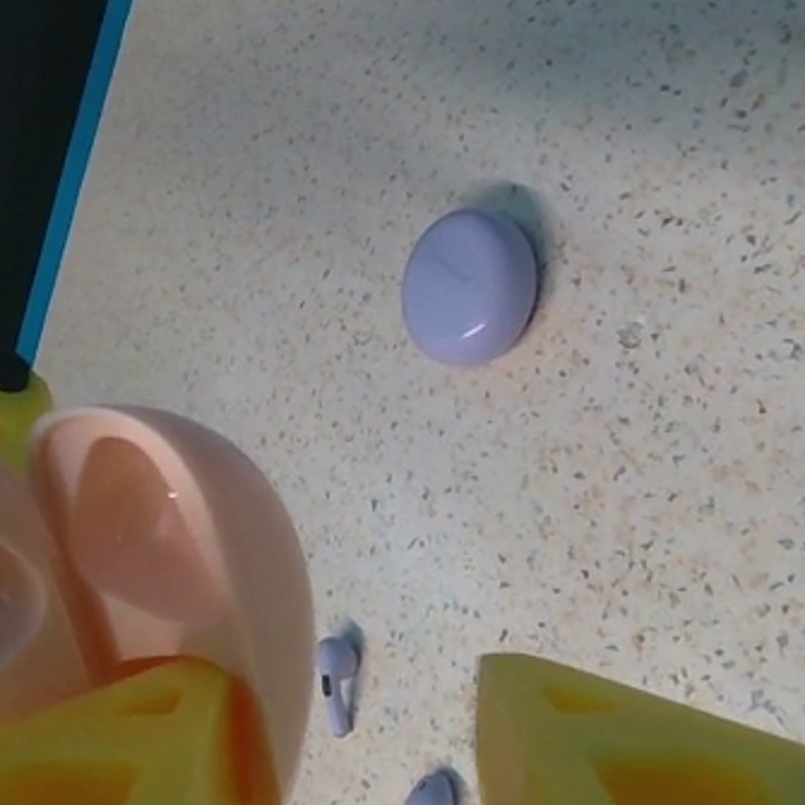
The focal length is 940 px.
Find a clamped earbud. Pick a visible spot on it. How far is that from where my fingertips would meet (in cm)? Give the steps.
Where the fingertips would meet: pixel (361, 697), depth ~ 9.3 cm
Clamped earbud: pixel (335, 652), depth ~ 32.5 cm
Forward = object depth - fingertip depth = 32.5 - 9.3 = 23.2 cm
Right of the fingertips ~ -0.5 cm
Down from the fingertips ~ 7.0 cm
Straight-line distance = sqrt(forward**2 + right**2 + down**2) = sqrt(23.2**2 + (-0.5)**2 + 7.0**2) = 24.2 cm
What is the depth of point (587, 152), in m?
0.28
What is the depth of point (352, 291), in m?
0.36
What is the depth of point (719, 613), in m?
0.22
